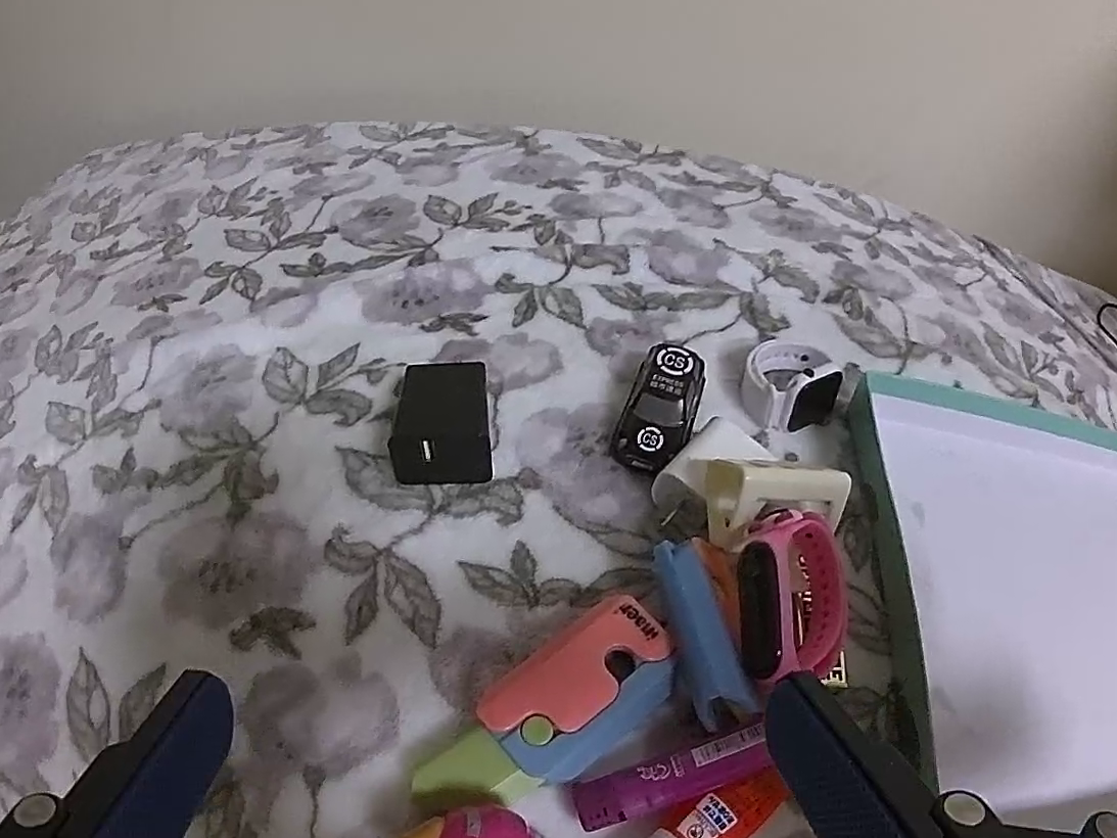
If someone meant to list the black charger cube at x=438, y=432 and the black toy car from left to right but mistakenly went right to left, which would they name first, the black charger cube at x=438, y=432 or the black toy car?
The black toy car.

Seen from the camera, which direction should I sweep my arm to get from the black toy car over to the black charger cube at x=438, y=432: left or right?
Left.

